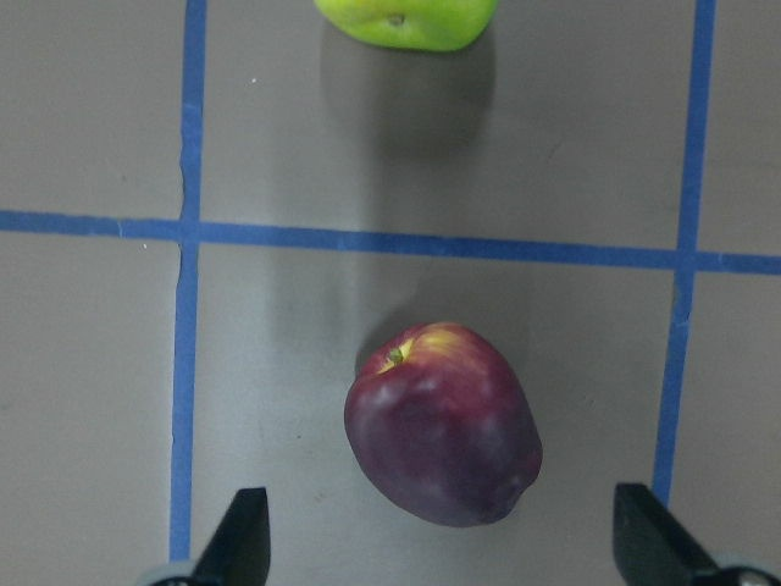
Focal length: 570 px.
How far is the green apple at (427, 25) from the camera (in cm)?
23.5
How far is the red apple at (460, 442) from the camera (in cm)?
23.4
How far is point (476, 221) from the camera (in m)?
0.265
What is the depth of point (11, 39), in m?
0.246
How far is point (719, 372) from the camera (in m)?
0.281
